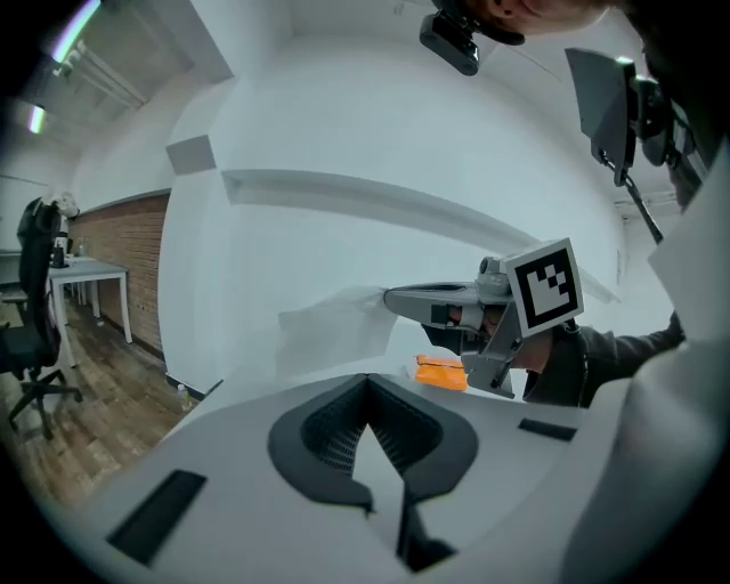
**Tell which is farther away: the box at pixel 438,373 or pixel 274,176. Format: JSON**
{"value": "pixel 274,176"}

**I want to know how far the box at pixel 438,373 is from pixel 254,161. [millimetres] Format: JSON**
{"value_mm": 1291}

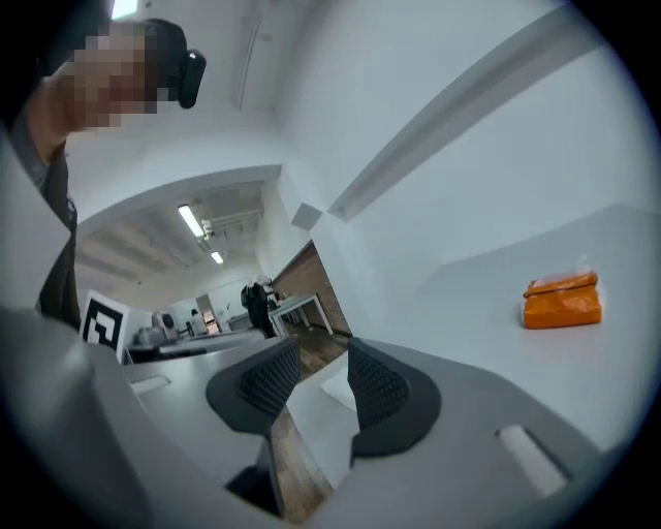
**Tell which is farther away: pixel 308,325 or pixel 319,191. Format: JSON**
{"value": "pixel 308,325"}

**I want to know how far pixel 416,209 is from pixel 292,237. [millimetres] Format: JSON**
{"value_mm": 1896}

